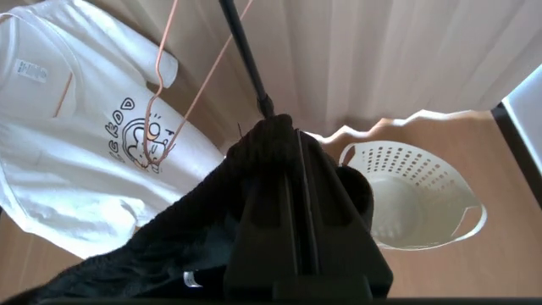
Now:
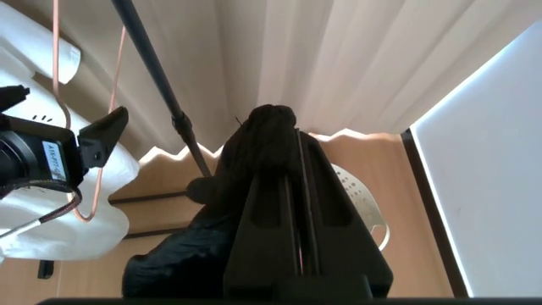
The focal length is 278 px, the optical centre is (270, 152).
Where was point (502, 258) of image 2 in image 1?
out of view
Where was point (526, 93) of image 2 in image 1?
out of view
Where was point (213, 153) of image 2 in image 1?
hidden
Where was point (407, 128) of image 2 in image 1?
[499, 103]
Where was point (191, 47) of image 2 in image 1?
[264, 43]
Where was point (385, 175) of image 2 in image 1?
[475, 156]
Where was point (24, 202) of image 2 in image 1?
[148, 182]
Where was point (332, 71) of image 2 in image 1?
[402, 47]
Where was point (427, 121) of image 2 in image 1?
[524, 89]
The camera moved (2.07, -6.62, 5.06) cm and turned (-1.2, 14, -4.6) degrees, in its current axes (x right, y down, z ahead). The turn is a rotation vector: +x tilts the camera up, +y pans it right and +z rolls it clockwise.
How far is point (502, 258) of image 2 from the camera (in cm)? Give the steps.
In image 1: out of view, so can't triangulate
Depth ≈ 97.4 cm
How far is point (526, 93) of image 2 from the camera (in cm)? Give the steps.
In image 1: out of view, so can't triangulate
Depth ≈ 83.9 cm
